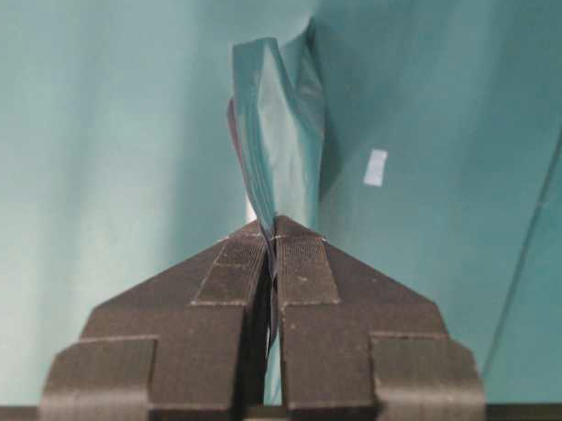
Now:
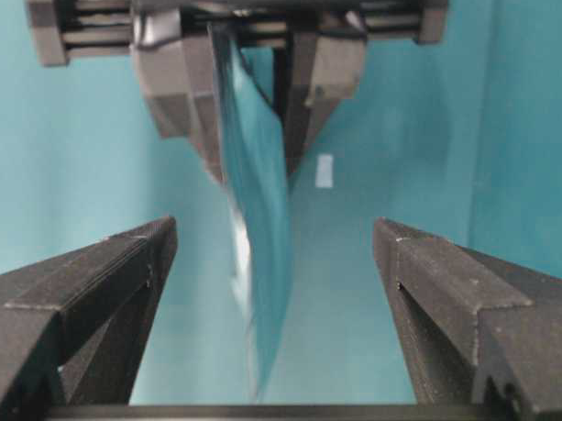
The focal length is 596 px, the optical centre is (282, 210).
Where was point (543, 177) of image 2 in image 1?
out of view
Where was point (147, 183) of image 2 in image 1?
[172, 159]
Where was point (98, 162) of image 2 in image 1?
[121, 128]
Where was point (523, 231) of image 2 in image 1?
out of view
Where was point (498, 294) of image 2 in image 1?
on the gripper
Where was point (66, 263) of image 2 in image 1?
on the gripper
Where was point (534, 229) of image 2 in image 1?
out of view
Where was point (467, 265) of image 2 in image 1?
on the gripper
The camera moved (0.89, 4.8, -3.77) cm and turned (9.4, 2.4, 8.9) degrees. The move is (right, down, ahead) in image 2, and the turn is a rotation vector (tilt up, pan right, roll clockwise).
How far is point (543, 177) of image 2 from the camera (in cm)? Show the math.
In image 1: out of view, so can't triangulate
Depth ≈ 34.4 cm
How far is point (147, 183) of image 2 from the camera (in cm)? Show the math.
In image 1: (172, 159)
Lens distortion: small
Corrected for the turn = (172, 159) rotated by (-9.4, -2.4, -8.9) degrees = (147, 276)
Shift in y = 276 − 183 = 93 px
Pixels from centre = 276 − 210 = 66 px
Depth = (focal length × move down − pixels from centre × move ahead) ÷ shift = (596 × 4.8 − 66 × (-3.77)) ÷ 93 = (2860.8 − (-248.82)) ÷ 93 = 3109.62 ÷ 93 = 33.4 cm
